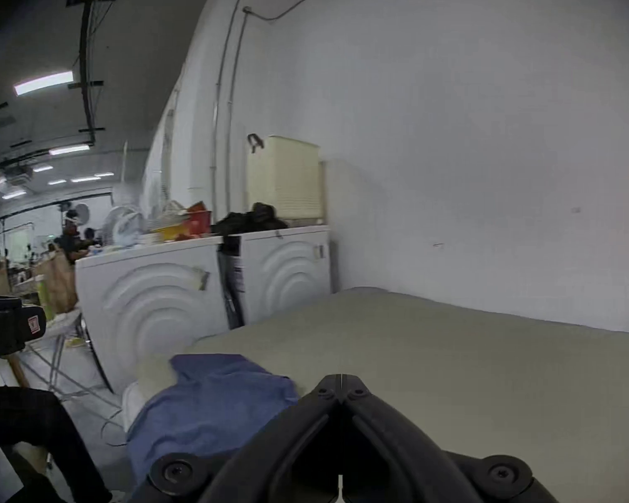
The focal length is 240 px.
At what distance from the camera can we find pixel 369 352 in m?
0.606

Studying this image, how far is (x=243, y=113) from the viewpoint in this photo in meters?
1.763

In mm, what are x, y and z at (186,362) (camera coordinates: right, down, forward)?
(-370, 298, 560)

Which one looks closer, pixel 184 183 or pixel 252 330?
pixel 252 330

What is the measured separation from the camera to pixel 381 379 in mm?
478

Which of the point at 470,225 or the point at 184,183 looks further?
the point at 184,183

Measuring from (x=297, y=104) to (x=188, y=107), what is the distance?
94.4 cm

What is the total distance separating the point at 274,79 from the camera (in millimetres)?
1748

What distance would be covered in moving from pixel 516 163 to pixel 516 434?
0.978 meters

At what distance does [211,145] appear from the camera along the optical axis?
5.337 feet

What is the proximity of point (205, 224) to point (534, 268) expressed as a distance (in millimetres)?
1351

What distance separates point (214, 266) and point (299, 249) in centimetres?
44.3

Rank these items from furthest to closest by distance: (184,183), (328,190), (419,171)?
(184,183) → (328,190) → (419,171)

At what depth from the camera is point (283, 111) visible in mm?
1689

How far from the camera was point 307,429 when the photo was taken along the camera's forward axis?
0.062m

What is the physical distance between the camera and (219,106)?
63.55 inches

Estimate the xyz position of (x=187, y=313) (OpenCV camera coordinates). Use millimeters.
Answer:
(-478, 217, 786)

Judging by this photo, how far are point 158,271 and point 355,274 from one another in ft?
3.397

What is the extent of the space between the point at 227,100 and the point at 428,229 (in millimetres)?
1829

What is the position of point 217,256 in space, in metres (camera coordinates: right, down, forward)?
(-0.379, 0.014, 0.879)

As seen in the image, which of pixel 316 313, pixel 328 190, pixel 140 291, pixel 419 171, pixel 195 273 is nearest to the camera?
pixel 140 291

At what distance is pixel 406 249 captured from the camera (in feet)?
3.708

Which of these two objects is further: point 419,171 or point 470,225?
point 419,171
